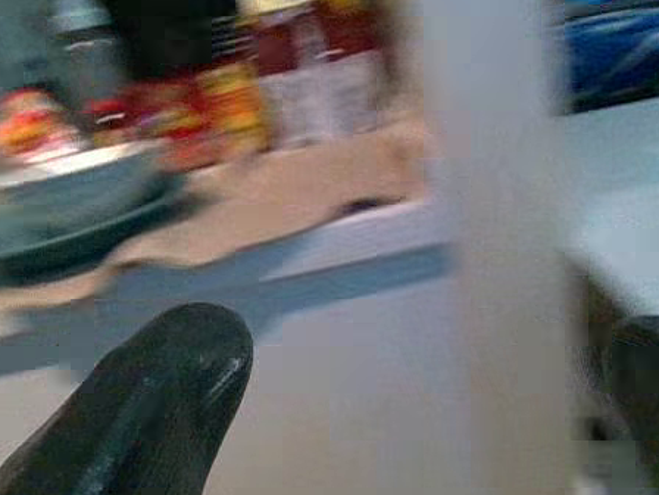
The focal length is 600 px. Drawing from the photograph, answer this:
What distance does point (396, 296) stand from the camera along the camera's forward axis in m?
0.478

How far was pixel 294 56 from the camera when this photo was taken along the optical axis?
2.445 ft

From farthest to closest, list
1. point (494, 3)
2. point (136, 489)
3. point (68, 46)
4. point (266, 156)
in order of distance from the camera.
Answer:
point (68, 46)
point (266, 156)
point (494, 3)
point (136, 489)

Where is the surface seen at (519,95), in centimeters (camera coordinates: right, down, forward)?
(13.3, -10.6, 40.9)

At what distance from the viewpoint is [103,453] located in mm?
63

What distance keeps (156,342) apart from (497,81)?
0.374m

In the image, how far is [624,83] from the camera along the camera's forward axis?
39.12 inches

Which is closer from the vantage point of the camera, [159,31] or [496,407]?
[496,407]

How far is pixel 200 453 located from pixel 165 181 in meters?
0.507

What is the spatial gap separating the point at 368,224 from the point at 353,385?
0.152m

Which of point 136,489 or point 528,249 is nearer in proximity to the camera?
point 136,489

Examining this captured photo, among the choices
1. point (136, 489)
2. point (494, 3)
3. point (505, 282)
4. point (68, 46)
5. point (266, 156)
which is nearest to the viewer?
point (136, 489)

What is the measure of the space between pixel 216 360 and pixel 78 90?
0.924m

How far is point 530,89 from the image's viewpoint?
40.7 cm

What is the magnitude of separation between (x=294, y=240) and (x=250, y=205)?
0.101 meters

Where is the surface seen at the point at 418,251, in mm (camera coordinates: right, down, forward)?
(70, 3, 462)

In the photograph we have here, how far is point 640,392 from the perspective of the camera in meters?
0.089

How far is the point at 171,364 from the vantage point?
0.078 metres

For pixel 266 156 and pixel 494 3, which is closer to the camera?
pixel 494 3

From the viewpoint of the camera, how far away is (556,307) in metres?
0.473

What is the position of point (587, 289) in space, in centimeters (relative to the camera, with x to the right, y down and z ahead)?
(21.1, 3.4, 47.0)

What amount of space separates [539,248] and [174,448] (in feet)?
1.386

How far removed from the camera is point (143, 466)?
0.219 feet
